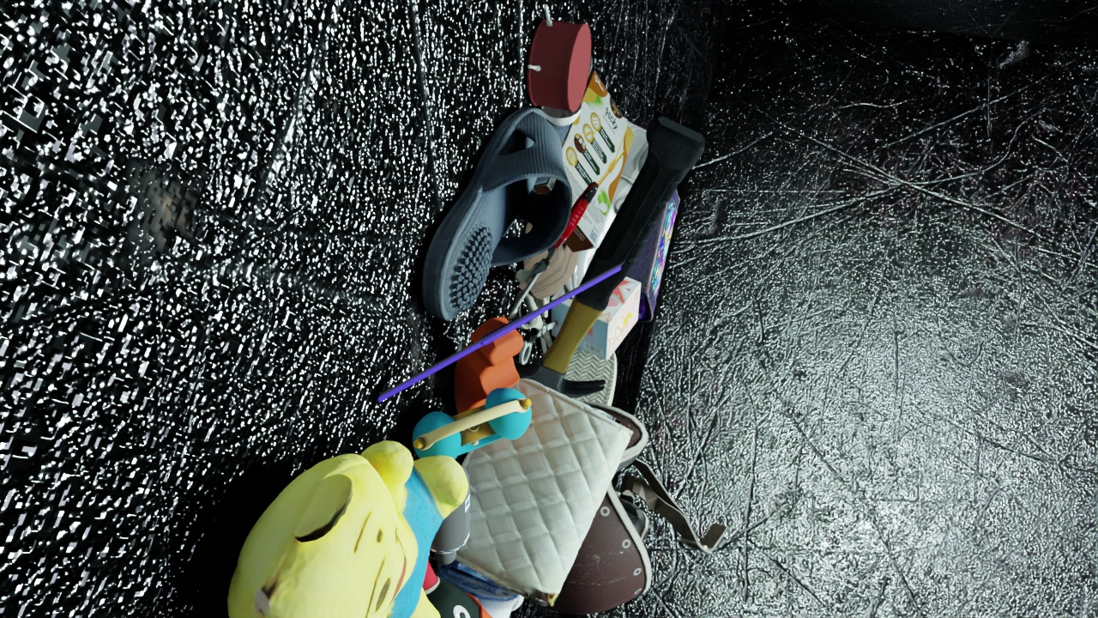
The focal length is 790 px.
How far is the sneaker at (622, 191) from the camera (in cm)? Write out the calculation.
Edges: (640, 126), (577, 286)
Actual size parallel to the image plane ≈ 22.7 cm
Apparent size = √((640 − 577)² + (286 − 126)²) = 172 px
Distance from the camera = focal length × actual size / apparent size = 790 × 22.7 / 172 = 104.3 cm
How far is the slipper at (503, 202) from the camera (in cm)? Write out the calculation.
Edges: (560, 126), (447, 321)
Actual size parallel to the image plane ≈ 19.4 cm
Apparent size = √((560 − 447)² + (321 − 126)²) = 225 px
Distance from the camera = focal length × actual size / apparent size = 790 × 19.4 / 225 = 68.1 cm
